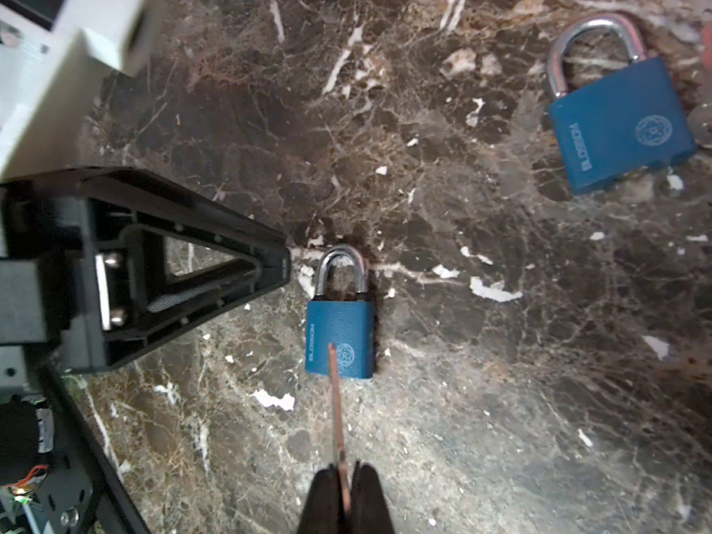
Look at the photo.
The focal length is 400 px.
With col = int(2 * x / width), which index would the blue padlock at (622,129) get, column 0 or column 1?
column 1
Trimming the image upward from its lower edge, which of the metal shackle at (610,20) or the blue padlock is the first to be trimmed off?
the blue padlock
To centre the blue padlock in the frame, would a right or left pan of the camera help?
right
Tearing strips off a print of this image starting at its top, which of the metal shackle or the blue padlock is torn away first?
the metal shackle
